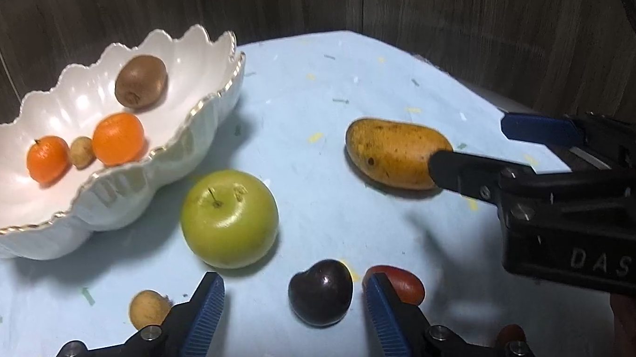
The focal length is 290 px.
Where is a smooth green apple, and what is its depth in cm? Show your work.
Location: (229, 211)
Edges: (229, 169), (229, 268)
Size in pixels = 268 − 169 = 99 px
Real size ≈ 4.6 cm
Depth = focal length × real size / size in pixels = 290 × 4.6 / 99 = 13.5 cm
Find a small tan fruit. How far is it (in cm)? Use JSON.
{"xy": [81, 150], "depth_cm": 19.2}
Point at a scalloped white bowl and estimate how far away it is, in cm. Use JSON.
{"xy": [177, 133], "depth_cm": 12.7}
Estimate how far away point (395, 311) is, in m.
0.09
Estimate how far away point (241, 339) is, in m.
0.12
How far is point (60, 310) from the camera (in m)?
0.13
